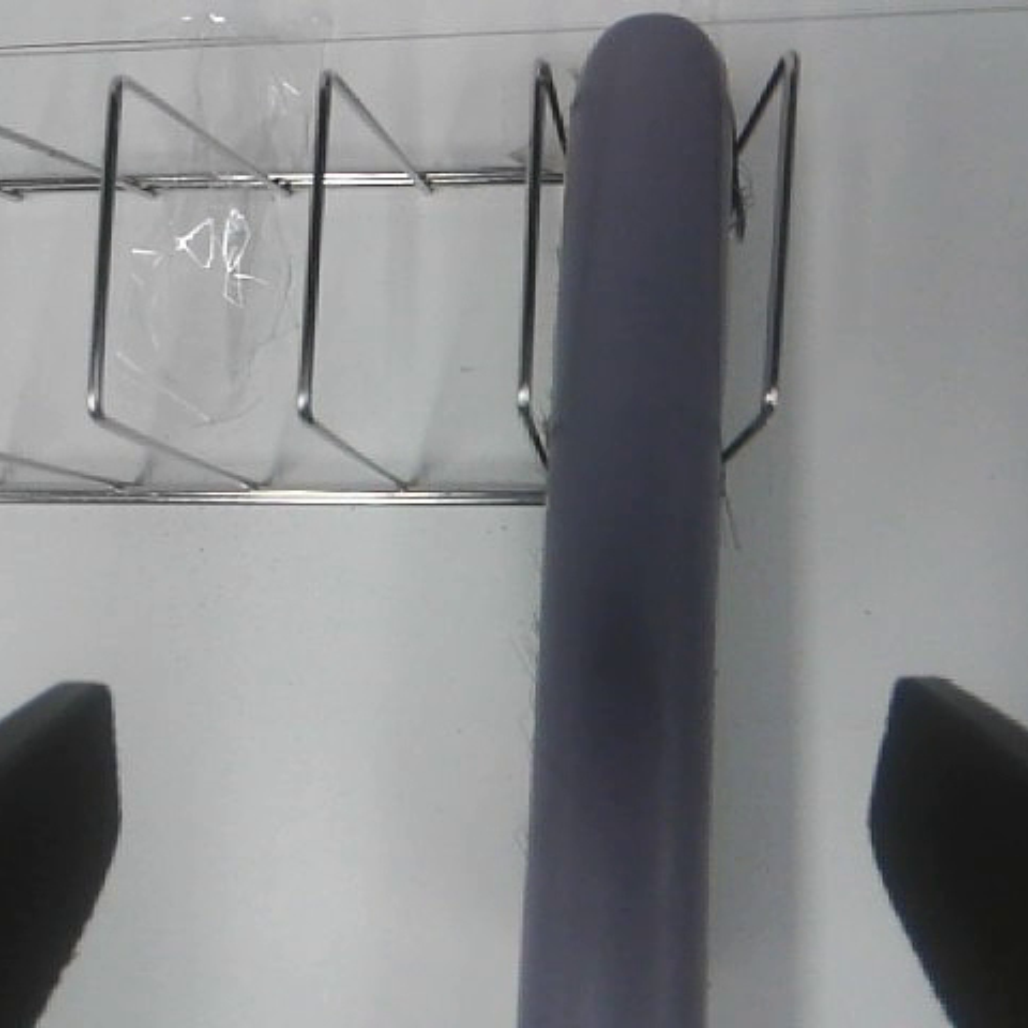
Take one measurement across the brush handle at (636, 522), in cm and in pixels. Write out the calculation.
Actual size ≈ 2.7 cm
Opposite edges: (546, 519), (717, 525)
Size in pixels = √((717 − 546)² + (525 − 519)²) = 171 px
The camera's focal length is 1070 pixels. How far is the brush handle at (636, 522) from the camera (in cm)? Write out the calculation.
Distance = focal length × actual size / size in pixels = 1070 × 2.7 / 171 = 16.9 cm
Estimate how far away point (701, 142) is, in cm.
17.1
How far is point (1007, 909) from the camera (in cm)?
9.5
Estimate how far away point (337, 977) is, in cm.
26.6
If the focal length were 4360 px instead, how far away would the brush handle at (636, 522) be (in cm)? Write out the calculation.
Distance = focal length × actual size / size in pixels = 4360 × 2.7 / 171 = 68.8 cm
